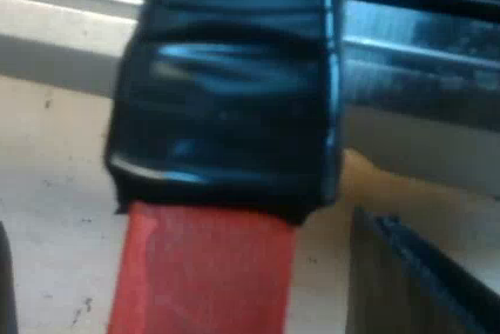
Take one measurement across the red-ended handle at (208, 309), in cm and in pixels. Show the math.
Real span ≈ 2.0 cm
Edges: (114, 298), (284, 319)
Span in pixels = √((284 − 114)² + (319 − 298)²) = 171 px
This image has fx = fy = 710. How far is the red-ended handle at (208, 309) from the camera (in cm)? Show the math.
Depth = focal length × real span / span in pixels = 710 × 2.0 / 171 = 8.3 cm
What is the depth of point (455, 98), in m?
0.18
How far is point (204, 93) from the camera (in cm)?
8.2
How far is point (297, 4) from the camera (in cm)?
8.3
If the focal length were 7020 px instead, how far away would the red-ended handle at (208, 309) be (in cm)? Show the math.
Depth = focal length × real span / span in pixels = 7020 × 2.0 / 171 = 82.1 cm
